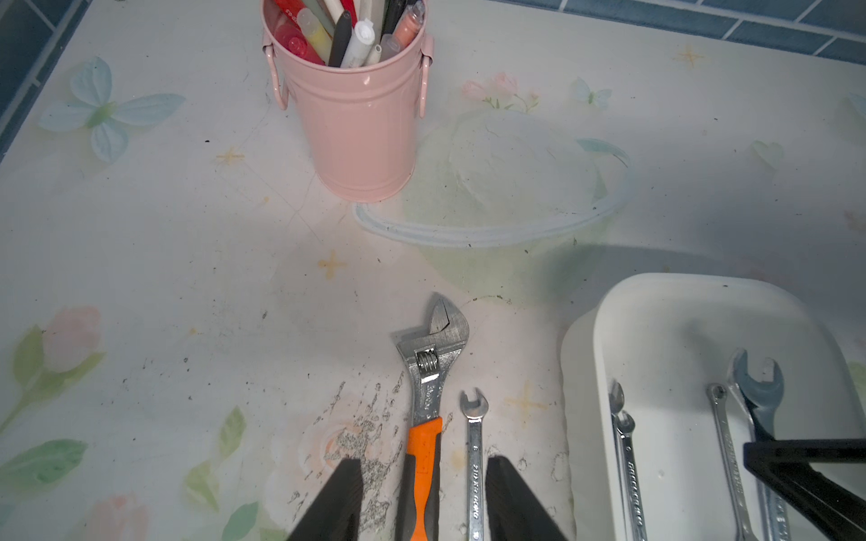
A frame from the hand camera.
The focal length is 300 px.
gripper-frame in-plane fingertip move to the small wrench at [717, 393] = 23.9 cm to the right and 9.3 cm down
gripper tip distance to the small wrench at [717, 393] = 28.4 cm
